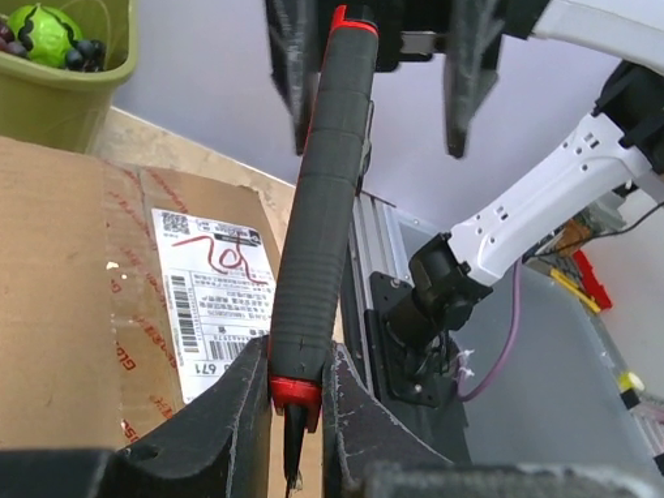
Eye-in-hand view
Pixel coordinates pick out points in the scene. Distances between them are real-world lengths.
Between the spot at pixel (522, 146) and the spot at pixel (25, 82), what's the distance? Around 27.3 inches
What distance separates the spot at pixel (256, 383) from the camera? Around 4.1 inches
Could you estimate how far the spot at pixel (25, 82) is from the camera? Around 14.9 inches
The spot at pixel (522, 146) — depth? Around 32.3 inches
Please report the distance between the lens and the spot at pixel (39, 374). Around 8.1 inches
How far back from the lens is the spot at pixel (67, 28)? Around 21.6 inches
